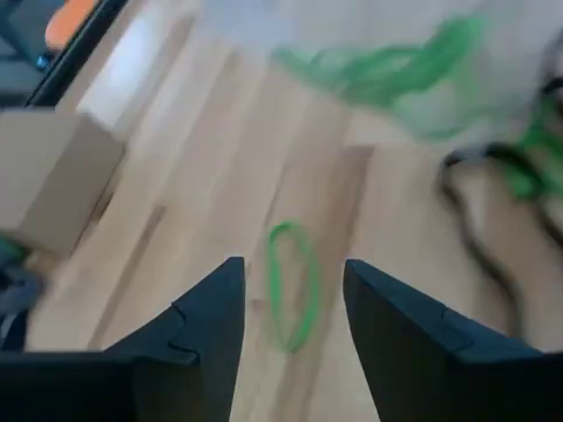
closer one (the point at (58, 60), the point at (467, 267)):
the point at (467, 267)
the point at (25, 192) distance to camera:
10.1 inches
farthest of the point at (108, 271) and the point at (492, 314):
the point at (108, 271)
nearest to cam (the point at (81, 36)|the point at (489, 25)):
the point at (489, 25)
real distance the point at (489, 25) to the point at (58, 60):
16.5 inches
